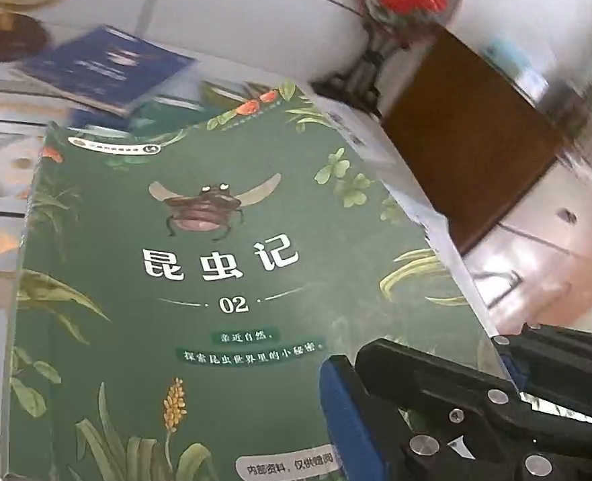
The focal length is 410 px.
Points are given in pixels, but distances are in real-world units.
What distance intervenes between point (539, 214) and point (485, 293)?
25.0 centimetres

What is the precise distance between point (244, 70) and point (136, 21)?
0.647 feet

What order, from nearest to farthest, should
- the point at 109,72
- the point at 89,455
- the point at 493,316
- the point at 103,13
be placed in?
the point at 89,455 < the point at 109,72 < the point at 103,13 < the point at 493,316

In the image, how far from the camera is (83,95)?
0.392 metres

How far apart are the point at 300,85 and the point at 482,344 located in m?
0.661

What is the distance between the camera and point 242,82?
60.7 centimetres

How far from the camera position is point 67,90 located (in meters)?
0.387

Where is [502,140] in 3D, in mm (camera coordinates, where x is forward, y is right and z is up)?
(586, 334, 156)

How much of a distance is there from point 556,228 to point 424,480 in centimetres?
77.2

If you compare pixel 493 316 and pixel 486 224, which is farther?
pixel 493 316

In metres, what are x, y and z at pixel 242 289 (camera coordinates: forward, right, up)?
(0.144, -0.019, -0.017)

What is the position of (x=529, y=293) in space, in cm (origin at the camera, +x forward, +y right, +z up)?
(90.9, 59.1, -12.3)

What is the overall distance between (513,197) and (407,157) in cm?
25.4

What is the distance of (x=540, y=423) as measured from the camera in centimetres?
9.1

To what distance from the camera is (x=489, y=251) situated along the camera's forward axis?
65.7cm

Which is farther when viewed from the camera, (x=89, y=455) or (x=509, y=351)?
(x=509, y=351)

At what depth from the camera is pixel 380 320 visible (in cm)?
14.2

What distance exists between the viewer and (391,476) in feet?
0.226

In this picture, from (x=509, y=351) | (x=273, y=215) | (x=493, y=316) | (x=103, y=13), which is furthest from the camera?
(x=493, y=316)

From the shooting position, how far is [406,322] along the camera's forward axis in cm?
14.1

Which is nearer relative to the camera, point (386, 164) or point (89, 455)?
point (89, 455)

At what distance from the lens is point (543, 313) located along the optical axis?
1115 mm
